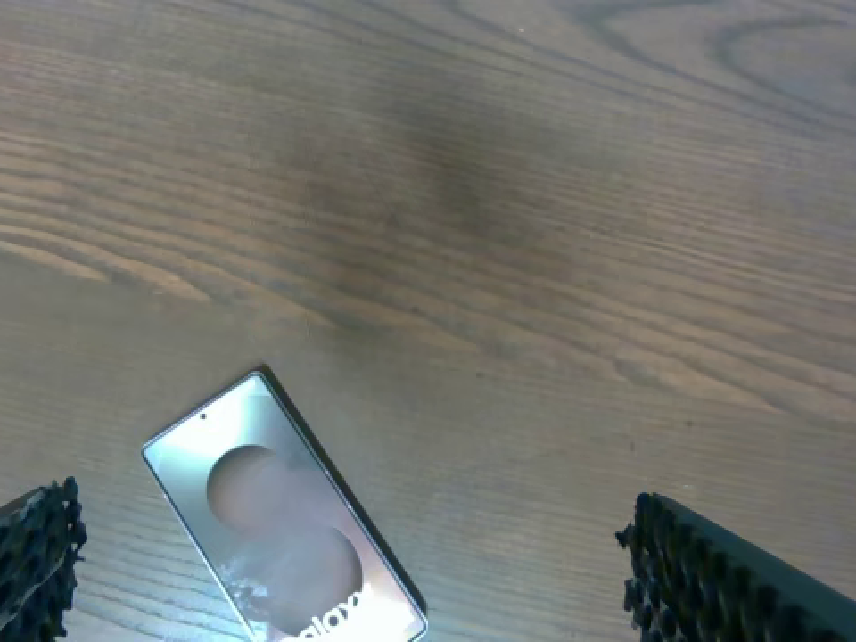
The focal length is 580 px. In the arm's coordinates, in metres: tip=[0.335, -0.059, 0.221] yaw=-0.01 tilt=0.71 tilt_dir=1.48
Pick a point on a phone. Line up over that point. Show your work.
Phone: at (309, 573)
Where the gripper would land: (331, 488)
Gap right in the image ≈ -0.010 m
Gap up in the image ≈ -0.043 m
Image right, in the arm's axes = (cos(yaw), sin(yaw)) = (cos(-0.01), sin(-0.01)) = (1.000, -0.010)
Image up, in the arm's axes = (-sin(yaw), cos(yaw)) = (0.010, 1.000)
Move = gap right × image right + gap up × image up = -0.010 × (1.000, -0.010) + (-0.043) × (0.010, 1.000) = (-0.010, -0.043) m
Target = tip + move = (0.335, -0.059) + (-0.010, -0.043) = (0.325, -0.102) m
Length of the move = √((-0.010)² + (-0.043)²) = 0.044 m
Lined up already (within 0.02 m)? 0.044 ≥ 0.02, so no
